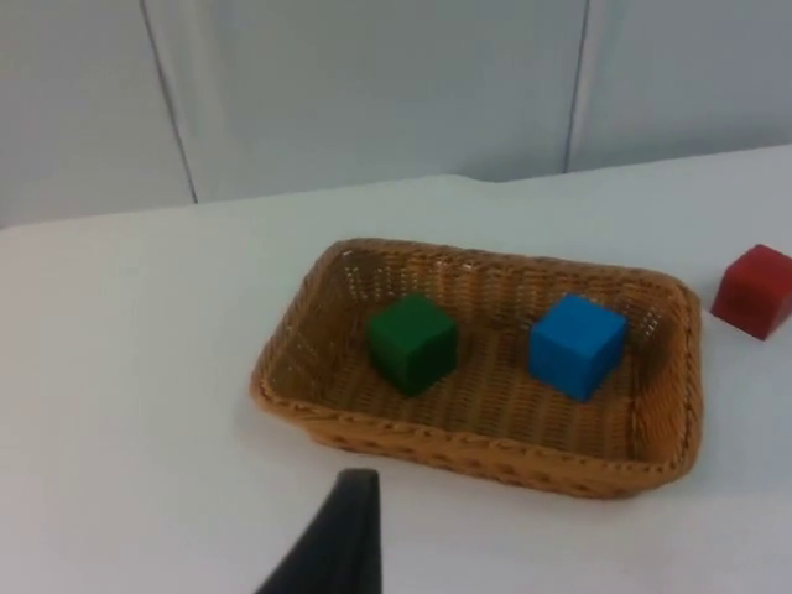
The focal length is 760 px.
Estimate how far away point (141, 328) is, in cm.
65.0
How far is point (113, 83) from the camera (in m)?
0.686
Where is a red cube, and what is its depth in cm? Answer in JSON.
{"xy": [756, 288], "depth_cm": 58.9}
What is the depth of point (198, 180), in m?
0.767
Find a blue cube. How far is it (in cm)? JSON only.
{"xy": [576, 344], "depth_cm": 52.8}
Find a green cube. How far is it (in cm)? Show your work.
Pixel: (411, 344)
Endpoints: (389, 305), (438, 379)
Apparent span = √((438 − 389)² + (379 − 305)²) = 89 px
Actual span ≈ 6.7 cm
Depth = focal length × actual span / apparent span = 760 × 6.7 / 89 = 57.2 cm
